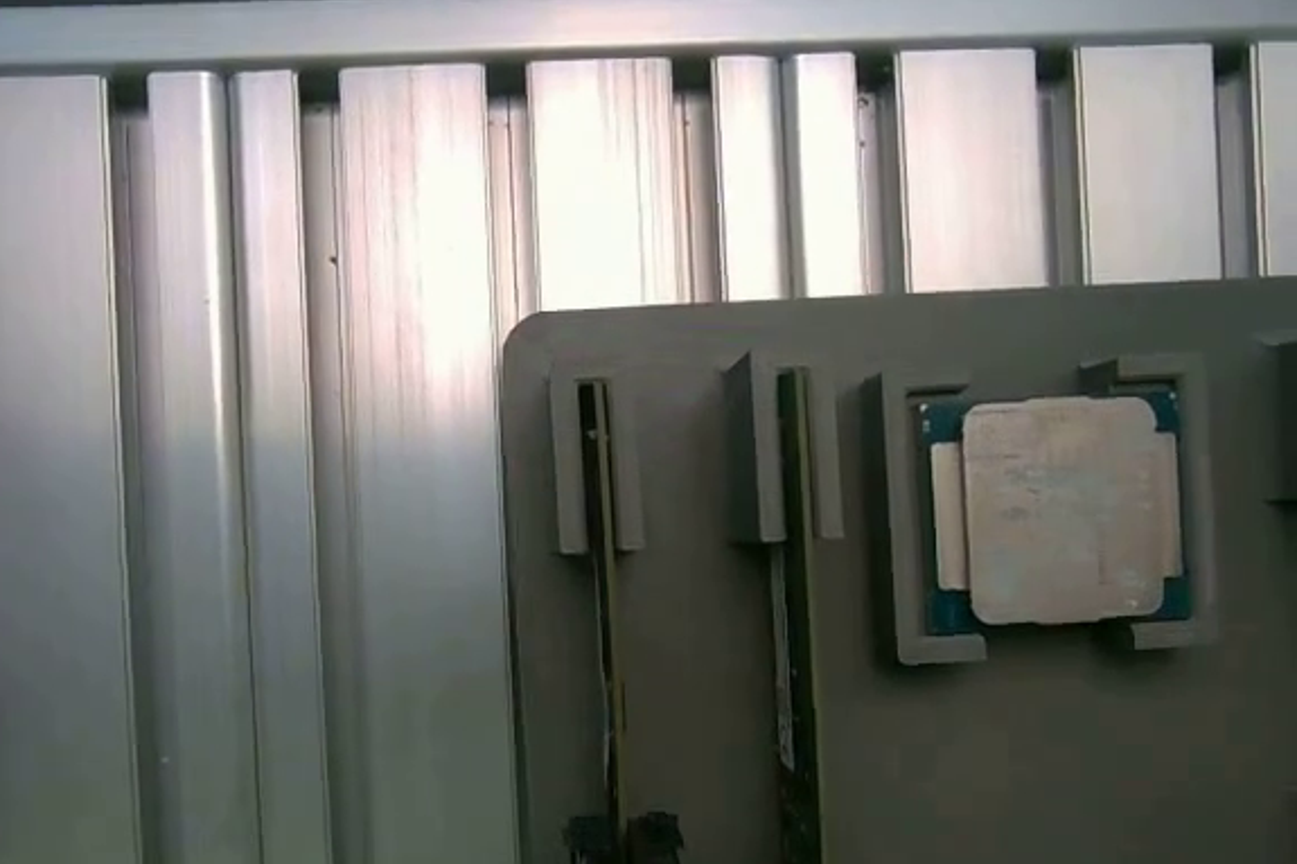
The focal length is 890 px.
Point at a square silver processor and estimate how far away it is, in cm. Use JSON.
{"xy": [1074, 522], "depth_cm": 17.0}
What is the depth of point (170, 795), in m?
0.186
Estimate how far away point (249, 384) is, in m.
0.189
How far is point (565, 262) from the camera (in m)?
0.190
